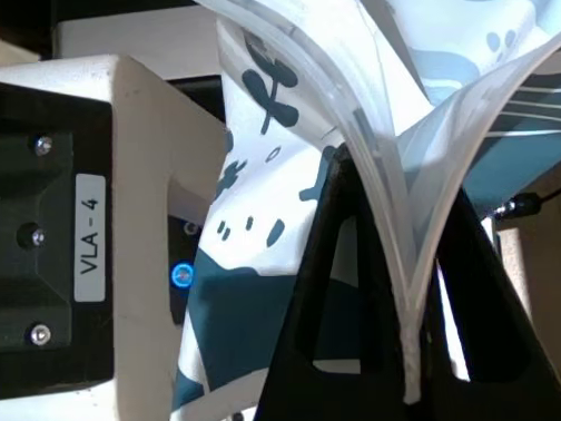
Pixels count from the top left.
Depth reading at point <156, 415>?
roughly 0.267 meters
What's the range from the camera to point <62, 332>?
roughly 0.229 meters
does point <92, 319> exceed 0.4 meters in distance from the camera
no
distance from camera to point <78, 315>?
roughly 0.229 meters
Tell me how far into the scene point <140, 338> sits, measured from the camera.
roughly 0.257 meters
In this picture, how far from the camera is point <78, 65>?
roughly 0.262 meters
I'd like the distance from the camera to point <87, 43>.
roughly 0.512 meters
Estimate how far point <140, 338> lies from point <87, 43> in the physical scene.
roughly 0.314 meters
